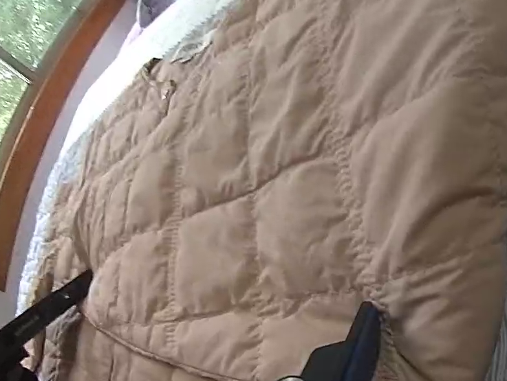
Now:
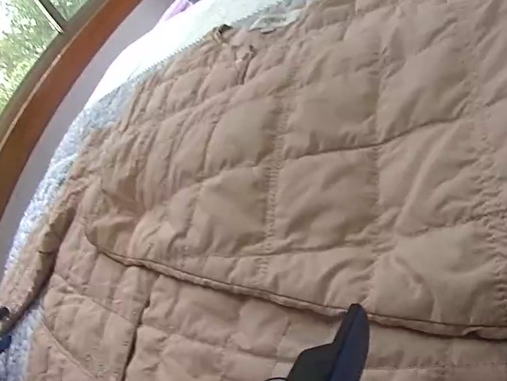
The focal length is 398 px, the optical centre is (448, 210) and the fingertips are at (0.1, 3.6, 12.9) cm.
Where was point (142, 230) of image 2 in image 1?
[91, 298]
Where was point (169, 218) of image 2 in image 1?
[104, 286]
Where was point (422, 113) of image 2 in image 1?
[284, 151]
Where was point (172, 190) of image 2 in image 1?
[106, 255]
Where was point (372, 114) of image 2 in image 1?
[244, 155]
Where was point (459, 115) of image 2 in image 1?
[319, 150]
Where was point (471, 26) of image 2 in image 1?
[327, 27]
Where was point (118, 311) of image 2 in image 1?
[94, 375]
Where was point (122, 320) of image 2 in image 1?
out of view
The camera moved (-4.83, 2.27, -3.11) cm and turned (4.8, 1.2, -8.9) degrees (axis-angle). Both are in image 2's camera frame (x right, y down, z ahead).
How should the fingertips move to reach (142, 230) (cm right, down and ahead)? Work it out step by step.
In image 1: (91, 298)
Lens distortion: too large to triangulate
Estimated depth: about 21.9 cm
Right of the camera: about -21.6 cm
Down from the camera: about 1.4 cm
From the fingertips = (right, down, depth) - fingertips = (-21.6, 1.4, 21.9) - (0.1, 3.6, 12.9) = (-21.7, -2.2, 9.0) cm
Between the fingers? no
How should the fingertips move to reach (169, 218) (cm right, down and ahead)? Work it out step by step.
In image 1: (104, 286)
Lens distortion: too large to triangulate
Estimated depth: about 21.2 cm
Right of the camera: about -18.2 cm
Down from the camera: about 0.5 cm
From the fingertips = (right, down, depth) - fingertips = (-18.2, 0.5, 21.2) - (0.1, 3.6, 12.9) = (-18.3, -3.1, 8.3) cm
Between the fingers? no
